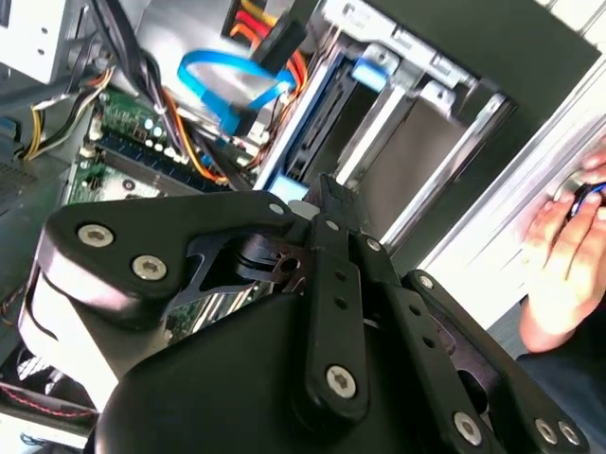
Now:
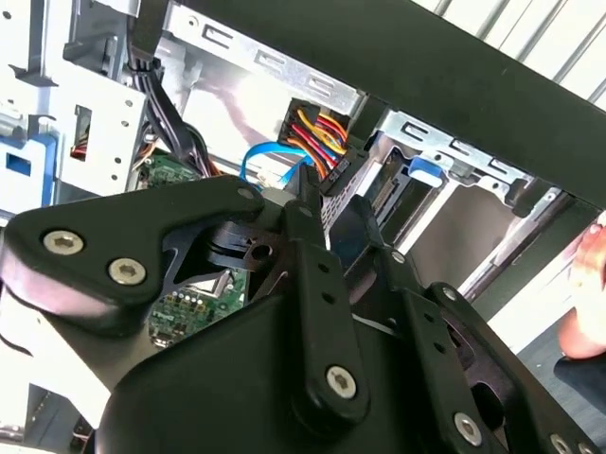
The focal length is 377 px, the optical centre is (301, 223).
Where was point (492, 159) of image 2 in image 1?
[435, 55]
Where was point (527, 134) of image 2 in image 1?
[468, 25]
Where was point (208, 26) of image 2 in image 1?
out of view
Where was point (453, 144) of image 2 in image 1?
[395, 34]
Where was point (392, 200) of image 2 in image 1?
[337, 109]
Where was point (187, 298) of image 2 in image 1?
hidden
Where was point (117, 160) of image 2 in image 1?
[44, 29]
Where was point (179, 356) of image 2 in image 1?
on the gripper
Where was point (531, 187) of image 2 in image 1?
[473, 95]
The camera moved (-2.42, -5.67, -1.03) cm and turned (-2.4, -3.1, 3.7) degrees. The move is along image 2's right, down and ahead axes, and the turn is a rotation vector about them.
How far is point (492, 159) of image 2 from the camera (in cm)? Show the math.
In image 1: (435, 55)
Lens distortion: small
Without the rotation = (435, 55) rotated by (2.4, 3.1, -3.7) degrees = (449, 23)
Shift in y = 23 - 159 = -136 px
Pixels from centre = 23 - 223 = -200 px
Depth = (focal length * move down - pixels from centre * move ahead) / shift = (377 * (-5.67) - (-200) * (-1.03)) / (-136) = (-2137.59 - 206) / (-136) = -2343.59 / (-136) = 17.2 cm
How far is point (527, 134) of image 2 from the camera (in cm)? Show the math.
In image 1: (468, 25)
Lens distortion: small
Without the rotation = (468, 25) rotated by (2.4, 3.1, -3.7) degrees = (483, -13)
Shift in y = -13 - 134 = -147 px
Pixels from centre = -13 - 223 = -236 px
Depth = (focal length * move down - pixels from centre * move ahead) / shift = (377 * (-5.67) - (-236) * (-1.03)) / (-147) = (-2137.59 - 243.08) / (-147) = -2380.67 / (-147) = 16.2 cm
